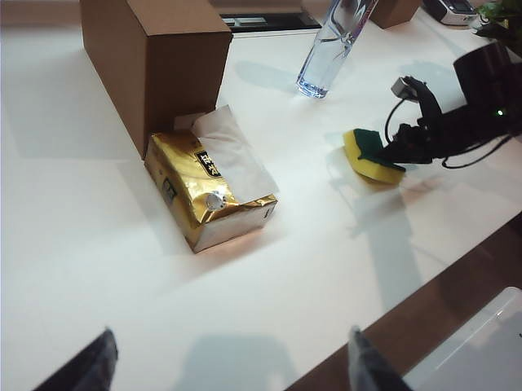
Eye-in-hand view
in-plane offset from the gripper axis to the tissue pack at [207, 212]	0.056 m left, then 0.120 m down
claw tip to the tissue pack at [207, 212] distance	0.292 m
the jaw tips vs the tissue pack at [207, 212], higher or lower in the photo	lower
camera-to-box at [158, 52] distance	0.354 m
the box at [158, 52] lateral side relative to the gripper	left
